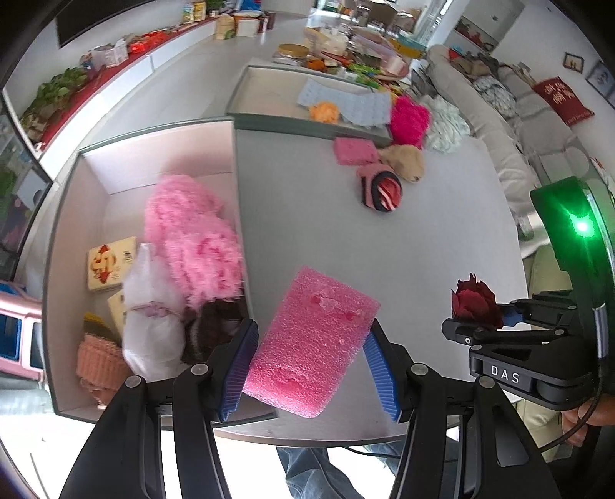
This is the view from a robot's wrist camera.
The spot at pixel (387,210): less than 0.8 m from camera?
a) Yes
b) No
a
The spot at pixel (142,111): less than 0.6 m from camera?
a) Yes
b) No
b
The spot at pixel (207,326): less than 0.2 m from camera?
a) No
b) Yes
b
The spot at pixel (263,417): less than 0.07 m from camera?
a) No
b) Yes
a
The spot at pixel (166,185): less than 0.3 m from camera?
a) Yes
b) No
a
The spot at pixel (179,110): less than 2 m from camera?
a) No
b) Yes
b
